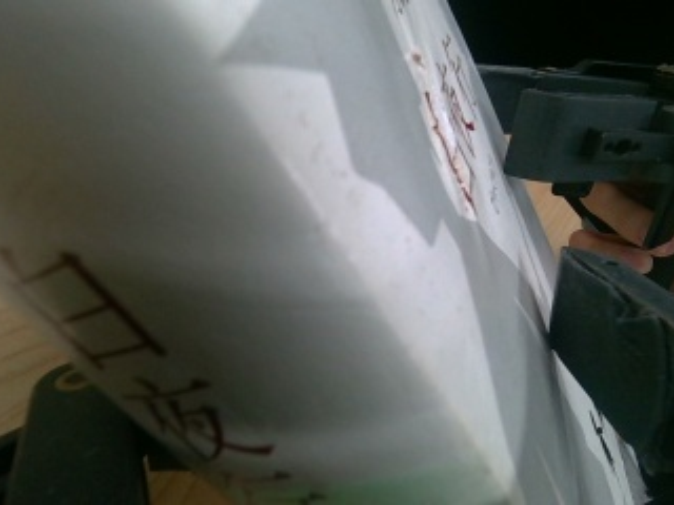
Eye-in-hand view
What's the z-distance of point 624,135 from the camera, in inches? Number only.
4.8
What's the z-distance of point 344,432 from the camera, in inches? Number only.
2.1
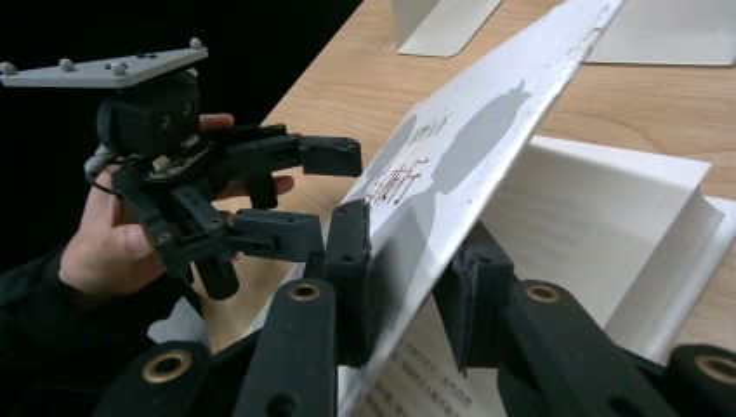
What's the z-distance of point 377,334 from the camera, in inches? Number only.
3.2
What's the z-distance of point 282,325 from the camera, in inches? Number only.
2.4
